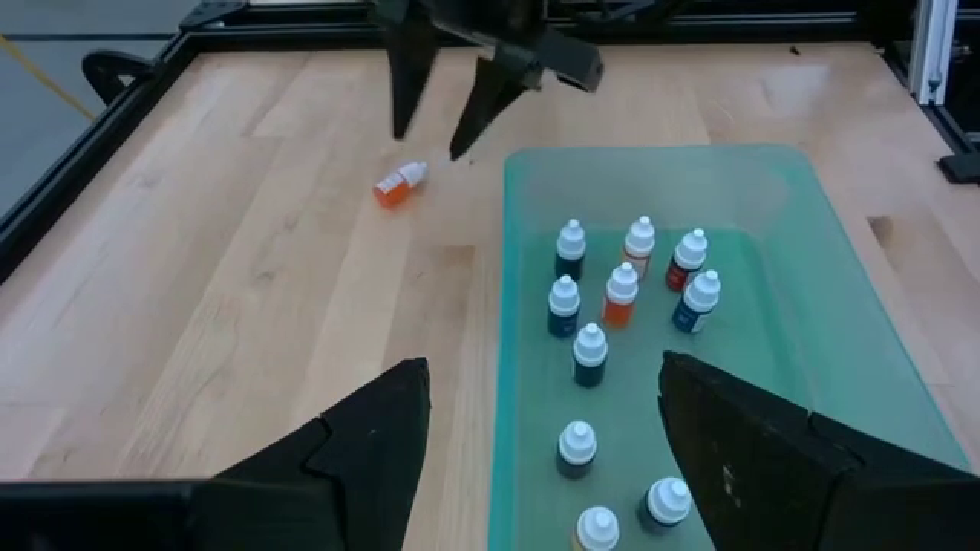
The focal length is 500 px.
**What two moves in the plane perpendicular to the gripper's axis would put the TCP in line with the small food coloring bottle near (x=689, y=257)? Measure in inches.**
right: 4.2, down: 1.3

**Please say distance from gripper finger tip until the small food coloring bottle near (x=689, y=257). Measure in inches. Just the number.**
8.7

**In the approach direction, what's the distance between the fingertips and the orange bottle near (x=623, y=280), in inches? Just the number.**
6.8

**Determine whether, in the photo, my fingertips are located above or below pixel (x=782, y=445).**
above

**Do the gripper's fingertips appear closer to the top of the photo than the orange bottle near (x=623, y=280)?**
no

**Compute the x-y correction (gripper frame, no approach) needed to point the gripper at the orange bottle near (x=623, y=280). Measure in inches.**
right: 2.5, down: 1.7

